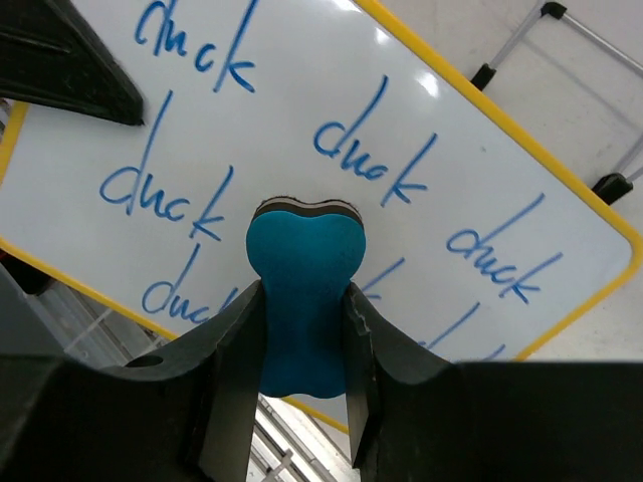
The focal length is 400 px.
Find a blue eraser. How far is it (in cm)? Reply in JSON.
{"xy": [306, 248], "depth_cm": 12.2}
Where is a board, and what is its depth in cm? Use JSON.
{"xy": [311, 100], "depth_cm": 17.7}
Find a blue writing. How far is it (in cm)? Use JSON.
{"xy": [476, 245], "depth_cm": 20.6}
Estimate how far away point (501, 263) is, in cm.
21.0
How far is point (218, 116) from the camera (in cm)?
17.9
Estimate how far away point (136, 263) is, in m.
0.21
